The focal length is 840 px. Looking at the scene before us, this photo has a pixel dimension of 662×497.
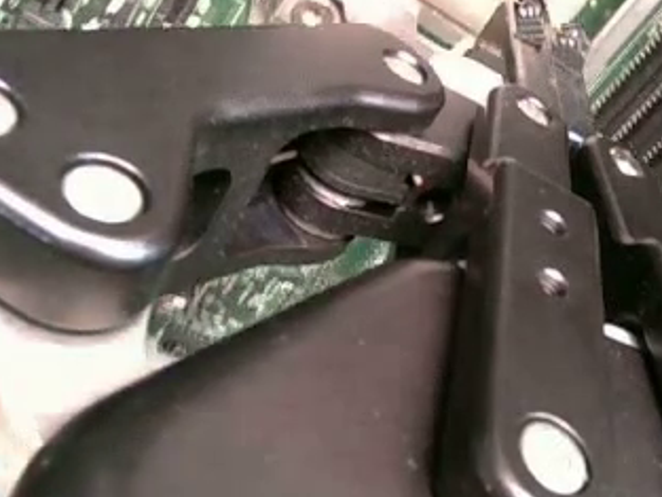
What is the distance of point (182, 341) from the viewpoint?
0.782 feet

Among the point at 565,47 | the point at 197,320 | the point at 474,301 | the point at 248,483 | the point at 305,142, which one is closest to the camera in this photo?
the point at 248,483

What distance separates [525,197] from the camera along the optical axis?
0.098 m

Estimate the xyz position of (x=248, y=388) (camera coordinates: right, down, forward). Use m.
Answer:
(-0.006, 0.011, 0.070)

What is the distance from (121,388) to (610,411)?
42mm

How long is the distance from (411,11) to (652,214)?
77 mm

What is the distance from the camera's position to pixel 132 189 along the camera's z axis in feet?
0.255

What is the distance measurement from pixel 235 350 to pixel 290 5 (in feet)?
0.374

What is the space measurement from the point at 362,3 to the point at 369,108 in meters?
0.069

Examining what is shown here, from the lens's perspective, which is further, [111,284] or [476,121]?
[476,121]

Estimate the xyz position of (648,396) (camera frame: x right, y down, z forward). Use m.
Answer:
(0.035, 0.016, 0.089)

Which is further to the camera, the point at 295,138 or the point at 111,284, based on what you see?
the point at 295,138

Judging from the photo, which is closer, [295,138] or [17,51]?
[17,51]

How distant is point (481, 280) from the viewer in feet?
0.279

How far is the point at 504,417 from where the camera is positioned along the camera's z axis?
0.222 feet

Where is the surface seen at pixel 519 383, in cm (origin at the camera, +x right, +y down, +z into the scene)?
(1.6, 1.2, 7.1)

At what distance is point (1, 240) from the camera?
0.072m

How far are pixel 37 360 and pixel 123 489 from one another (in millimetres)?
19

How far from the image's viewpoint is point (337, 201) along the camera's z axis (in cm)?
11.5

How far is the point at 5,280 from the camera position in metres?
0.075

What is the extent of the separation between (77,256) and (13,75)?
0.070 ft

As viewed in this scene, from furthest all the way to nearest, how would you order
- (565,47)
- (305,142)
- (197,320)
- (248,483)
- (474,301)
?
(197,320) > (565,47) > (305,142) > (474,301) > (248,483)

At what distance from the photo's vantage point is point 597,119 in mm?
189
